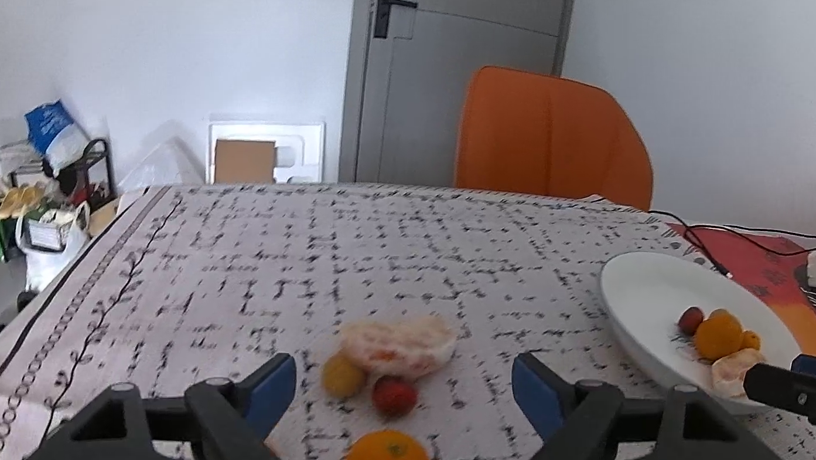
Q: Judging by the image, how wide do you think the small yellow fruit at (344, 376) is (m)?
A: 0.024 metres
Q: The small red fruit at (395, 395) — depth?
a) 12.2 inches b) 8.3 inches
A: b) 8.3 inches
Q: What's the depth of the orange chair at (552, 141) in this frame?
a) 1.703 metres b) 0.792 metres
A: b) 0.792 metres
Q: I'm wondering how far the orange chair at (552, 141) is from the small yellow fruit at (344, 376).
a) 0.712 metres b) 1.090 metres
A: a) 0.712 metres
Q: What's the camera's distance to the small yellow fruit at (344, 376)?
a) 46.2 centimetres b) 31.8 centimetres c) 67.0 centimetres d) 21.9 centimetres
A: d) 21.9 centimetres
